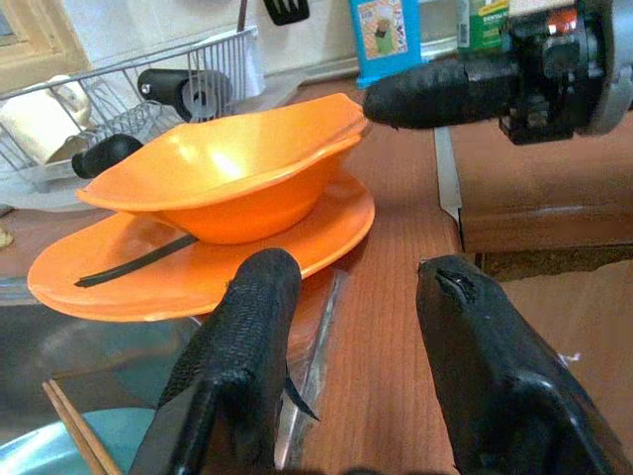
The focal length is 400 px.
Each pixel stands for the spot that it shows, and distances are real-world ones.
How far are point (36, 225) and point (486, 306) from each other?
1.586ft

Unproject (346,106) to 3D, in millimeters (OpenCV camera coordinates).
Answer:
(20, -101, 306)

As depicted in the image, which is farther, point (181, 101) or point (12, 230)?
point (181, 101)

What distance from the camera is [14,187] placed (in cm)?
47.2

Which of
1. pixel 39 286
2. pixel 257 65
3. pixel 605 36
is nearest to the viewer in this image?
pixel 605 36

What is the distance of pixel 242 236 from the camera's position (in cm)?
25.1

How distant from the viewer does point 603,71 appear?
167 mm

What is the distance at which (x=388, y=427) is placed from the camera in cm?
15.1

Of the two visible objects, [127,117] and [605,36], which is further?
[127,117]

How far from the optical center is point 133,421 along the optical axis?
31.3 cm

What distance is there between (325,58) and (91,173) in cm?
51.0

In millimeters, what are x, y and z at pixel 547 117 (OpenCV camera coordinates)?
(107, -57, 186)

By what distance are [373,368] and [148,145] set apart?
25.1 cm

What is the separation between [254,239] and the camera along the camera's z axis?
259mm

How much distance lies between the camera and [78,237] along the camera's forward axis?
0.976ft

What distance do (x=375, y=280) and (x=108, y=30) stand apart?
765 millimetres

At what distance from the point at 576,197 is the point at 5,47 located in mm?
772

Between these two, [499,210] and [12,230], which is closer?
[499,210]

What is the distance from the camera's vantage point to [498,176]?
303 millimetres

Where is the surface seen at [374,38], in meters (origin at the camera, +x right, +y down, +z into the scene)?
(0.083, -0.307, 0.610)

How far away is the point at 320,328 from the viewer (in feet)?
0.64

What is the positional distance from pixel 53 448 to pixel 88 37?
670 millimetres

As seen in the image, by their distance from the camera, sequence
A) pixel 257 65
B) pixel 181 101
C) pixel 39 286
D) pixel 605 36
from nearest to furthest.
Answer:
pixel 605 36 → pixel 39 286 → pixel 181 101 → pixel 257 65
